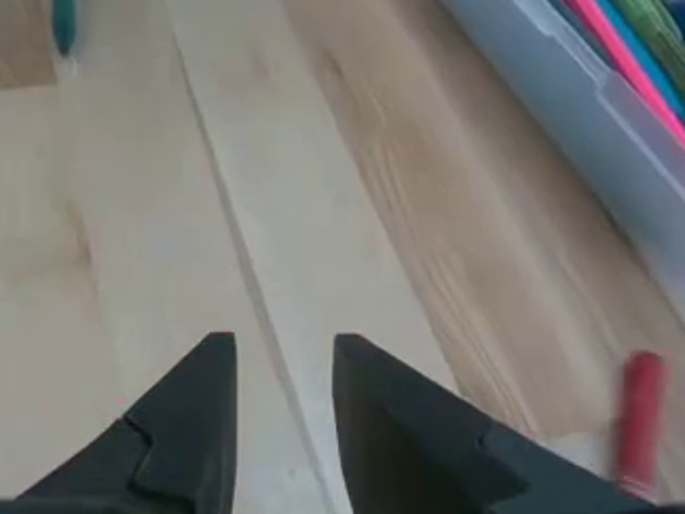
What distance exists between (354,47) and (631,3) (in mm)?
107

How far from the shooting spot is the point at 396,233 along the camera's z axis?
215 mm

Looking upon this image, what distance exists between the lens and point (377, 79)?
0.250 meters

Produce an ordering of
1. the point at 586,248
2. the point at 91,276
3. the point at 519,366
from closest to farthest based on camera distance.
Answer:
the point at 91,276, the point at 519,366, the point at 586,248

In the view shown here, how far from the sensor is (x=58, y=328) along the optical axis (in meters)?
0.169

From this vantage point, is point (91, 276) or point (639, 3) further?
point (639, 3)

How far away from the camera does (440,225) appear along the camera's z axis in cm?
22.1

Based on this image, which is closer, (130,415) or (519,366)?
(130,415)

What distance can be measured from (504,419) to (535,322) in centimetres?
3.4

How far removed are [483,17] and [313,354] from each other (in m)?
0.143

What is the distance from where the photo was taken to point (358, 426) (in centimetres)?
9.2

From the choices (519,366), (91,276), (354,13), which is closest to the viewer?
(91,276)

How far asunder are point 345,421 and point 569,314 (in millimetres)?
135

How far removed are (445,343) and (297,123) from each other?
0.086 metres

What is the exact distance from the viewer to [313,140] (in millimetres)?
226

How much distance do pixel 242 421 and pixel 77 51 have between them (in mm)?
139

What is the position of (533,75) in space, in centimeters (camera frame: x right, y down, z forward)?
(6.3, -6.2, 24.4)

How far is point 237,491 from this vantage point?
16.1cm

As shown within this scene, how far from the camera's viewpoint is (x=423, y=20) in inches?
10.79

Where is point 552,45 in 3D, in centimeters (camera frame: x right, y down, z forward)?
(6.5, -6.7, 22.9)

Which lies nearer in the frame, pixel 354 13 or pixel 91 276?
pixel 91 276

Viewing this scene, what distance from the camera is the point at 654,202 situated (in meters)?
0.222

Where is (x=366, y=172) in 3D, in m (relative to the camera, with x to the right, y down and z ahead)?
(0.007, -0.027, 0.225)
